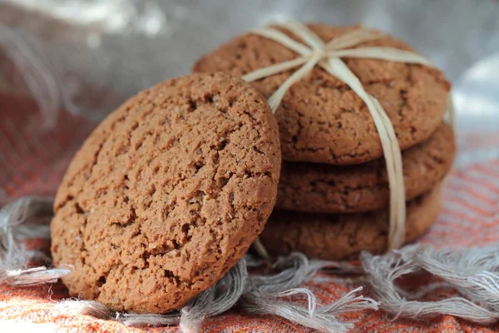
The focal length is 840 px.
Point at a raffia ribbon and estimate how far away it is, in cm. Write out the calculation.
Pixel: (346, 76)
Edge pixels: (293, 21), (404, 241)
Apparent size = √((404 − 293)² + (241 − 21)²) = 246 px
Actual size ≈ 6.6 cm
Distance = focal length × actual size ÷ apparent size = 840 × 6.6 ÷ 246 = 22.5 cm
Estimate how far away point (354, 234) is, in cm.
22.4
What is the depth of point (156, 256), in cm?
19.2
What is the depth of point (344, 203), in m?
0.218
